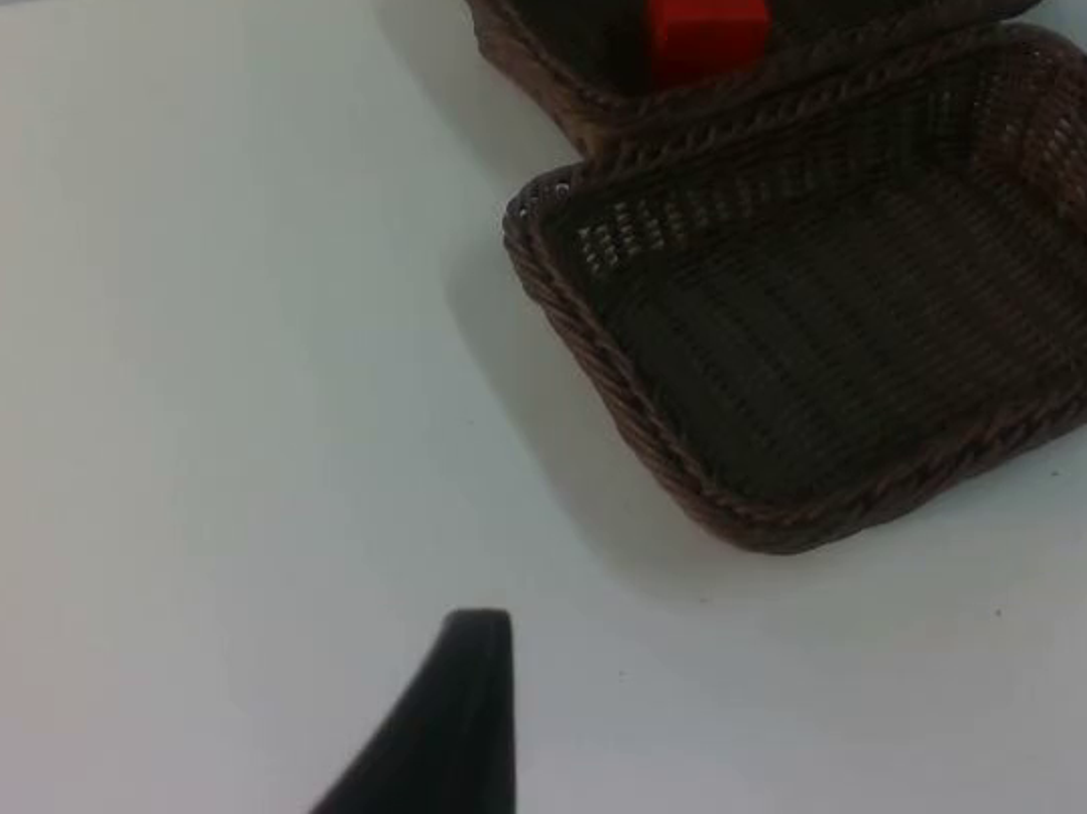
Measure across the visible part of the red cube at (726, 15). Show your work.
True size ≈ 5.5 cm
Edge pixels: (648, 21), (769, 13)
Size in the image = sqrt((769 - 648)^2 + (21 - 13)^2) = 121 px
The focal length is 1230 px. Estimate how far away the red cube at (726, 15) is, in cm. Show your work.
Distance = focal length * true size / size in the image = 1230 * 5.5 / 121 = 55.9 cm
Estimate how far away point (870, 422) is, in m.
0.500
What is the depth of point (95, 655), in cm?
44.0
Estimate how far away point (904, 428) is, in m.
0.499
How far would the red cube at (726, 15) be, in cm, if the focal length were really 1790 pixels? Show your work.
Distance = focal length * true size / size in the image = 1790 * 5.5 / 121 = 81.4 cm
